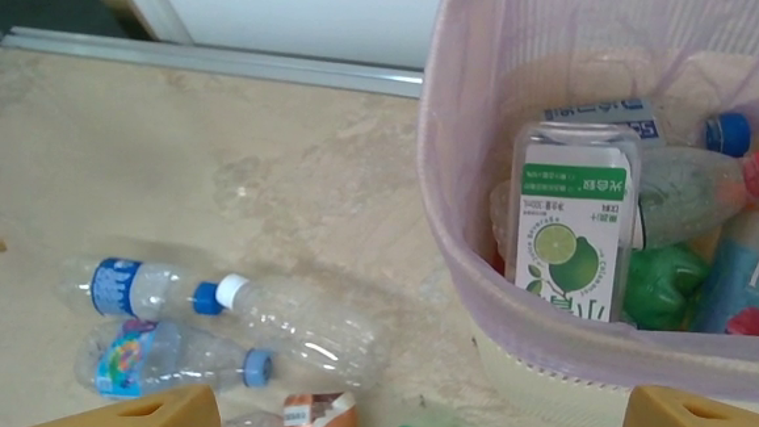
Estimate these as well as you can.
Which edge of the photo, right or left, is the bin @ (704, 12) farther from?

left

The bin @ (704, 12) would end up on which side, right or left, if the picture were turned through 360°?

right

